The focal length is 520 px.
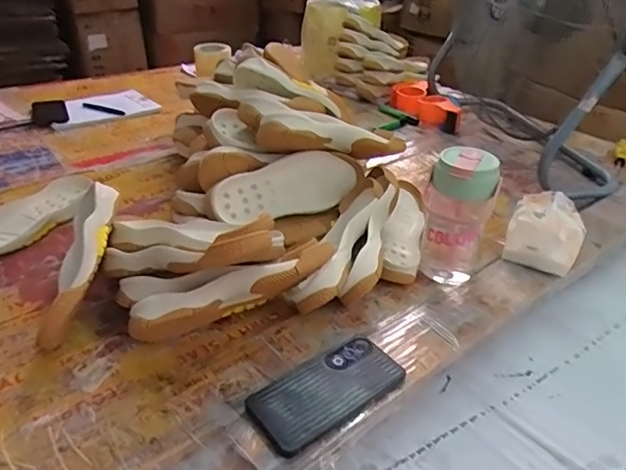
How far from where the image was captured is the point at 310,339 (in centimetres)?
63.9

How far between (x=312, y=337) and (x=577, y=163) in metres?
0.739

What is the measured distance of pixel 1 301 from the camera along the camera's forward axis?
68.6 cm

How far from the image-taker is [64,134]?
1.214m

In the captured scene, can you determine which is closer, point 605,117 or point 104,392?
point 104,392

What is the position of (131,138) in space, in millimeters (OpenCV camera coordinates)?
(-404, -215, 1150)

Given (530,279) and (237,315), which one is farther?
(530,279)

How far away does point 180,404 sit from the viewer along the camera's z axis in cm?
54.9

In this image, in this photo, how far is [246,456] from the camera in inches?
19.42

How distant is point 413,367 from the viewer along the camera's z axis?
598 millimetres

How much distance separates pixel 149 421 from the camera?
530 millimetres

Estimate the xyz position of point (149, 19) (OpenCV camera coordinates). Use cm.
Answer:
(-83.8, -110.4, 265.5)

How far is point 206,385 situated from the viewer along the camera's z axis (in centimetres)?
57.2

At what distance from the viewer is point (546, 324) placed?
2.447 feet

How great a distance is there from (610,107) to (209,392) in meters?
1.832

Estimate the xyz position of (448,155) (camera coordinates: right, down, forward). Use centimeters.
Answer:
(18.0, -10.6, 68.8)

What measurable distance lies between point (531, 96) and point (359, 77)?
919 millimetres

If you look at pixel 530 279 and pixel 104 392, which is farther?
pixel 530 279

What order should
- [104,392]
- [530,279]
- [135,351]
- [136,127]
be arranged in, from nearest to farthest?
[104,392], [135,351], [530,279], [136,127]

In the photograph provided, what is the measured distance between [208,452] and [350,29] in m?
1.232

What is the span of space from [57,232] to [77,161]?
314 mm

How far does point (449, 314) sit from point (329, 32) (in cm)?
115.0

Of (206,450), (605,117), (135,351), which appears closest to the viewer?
(206,450)
